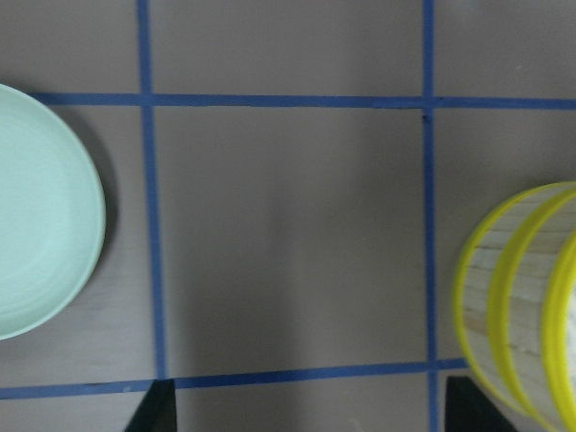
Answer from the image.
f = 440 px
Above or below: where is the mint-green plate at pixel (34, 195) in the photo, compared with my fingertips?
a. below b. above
b
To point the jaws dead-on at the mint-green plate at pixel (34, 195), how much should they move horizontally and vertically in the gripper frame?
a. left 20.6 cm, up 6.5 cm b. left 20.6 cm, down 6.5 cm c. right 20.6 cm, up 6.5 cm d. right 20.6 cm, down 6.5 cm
a
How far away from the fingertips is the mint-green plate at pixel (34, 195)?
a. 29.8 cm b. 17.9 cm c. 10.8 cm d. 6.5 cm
a
